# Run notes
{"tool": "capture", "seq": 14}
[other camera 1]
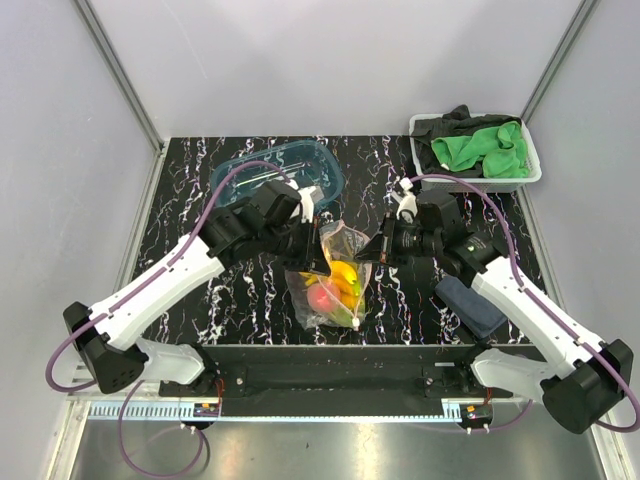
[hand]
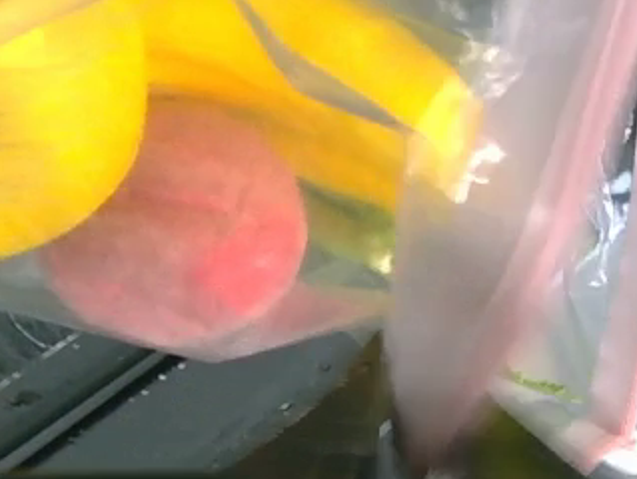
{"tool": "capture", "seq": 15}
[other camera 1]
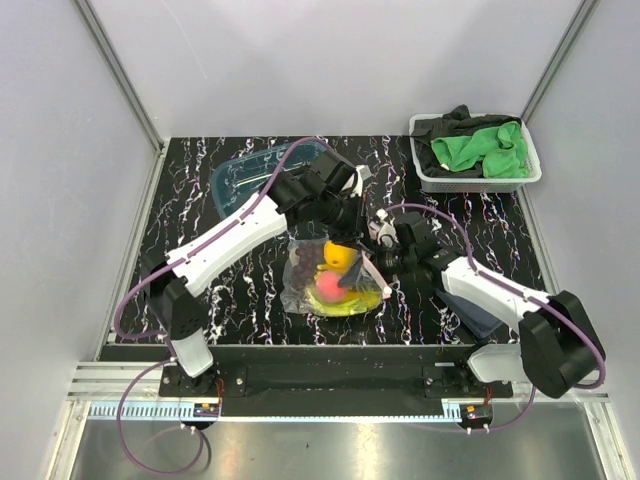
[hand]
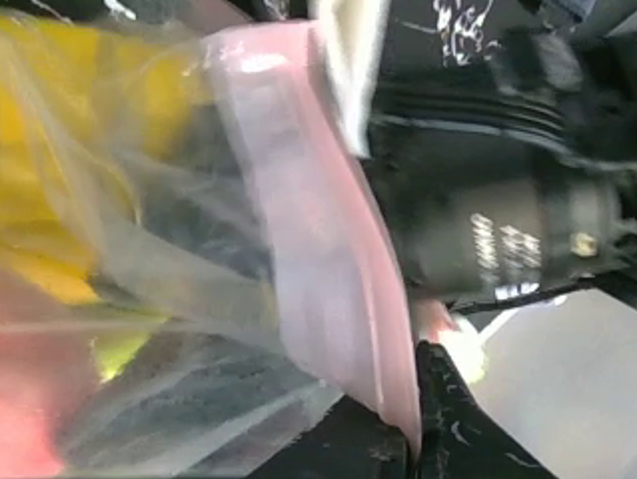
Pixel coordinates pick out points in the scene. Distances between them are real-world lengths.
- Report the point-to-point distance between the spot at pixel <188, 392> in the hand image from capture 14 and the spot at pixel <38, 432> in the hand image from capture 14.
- My estimate is 7.0 cm.
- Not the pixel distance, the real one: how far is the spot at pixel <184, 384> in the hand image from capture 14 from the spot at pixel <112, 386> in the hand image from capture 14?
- My estimate is 3.4 cm.
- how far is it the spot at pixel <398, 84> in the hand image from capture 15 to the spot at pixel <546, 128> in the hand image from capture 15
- Close to 3.6 cm.
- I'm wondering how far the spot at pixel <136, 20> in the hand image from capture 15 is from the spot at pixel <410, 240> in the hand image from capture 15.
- roughly 21.2 cm
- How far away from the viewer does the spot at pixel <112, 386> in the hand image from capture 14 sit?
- I'd estimate 39.4 cm.
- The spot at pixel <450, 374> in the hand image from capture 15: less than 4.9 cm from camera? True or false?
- false
